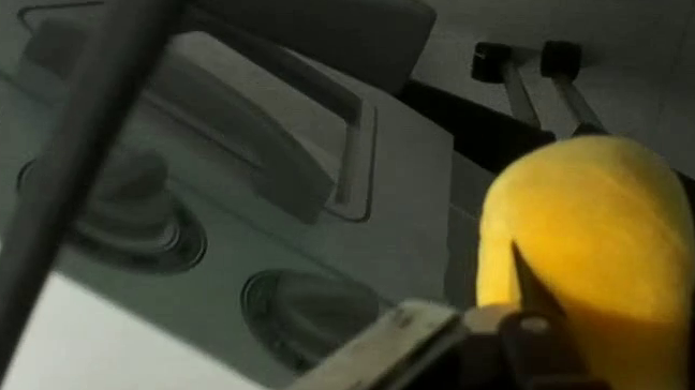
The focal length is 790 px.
If I'm looking through this camera, how far away is pixel (98, 230)?
=> About 229 mm
So how far away from us is pixel (614, 49) in this picture?
=> About 1021 mm
Which of pixel (688, 80) and pixel (669, 280) is at the front, depth-wise?
=> Pixel (669, 280)
Which is closest to the camera between pixel (148, 388) and pixel (271, 86)?
=> Pixel (148, 388)
What's the depth of pixel (197, 141) in this frame?
=> About 312 mm
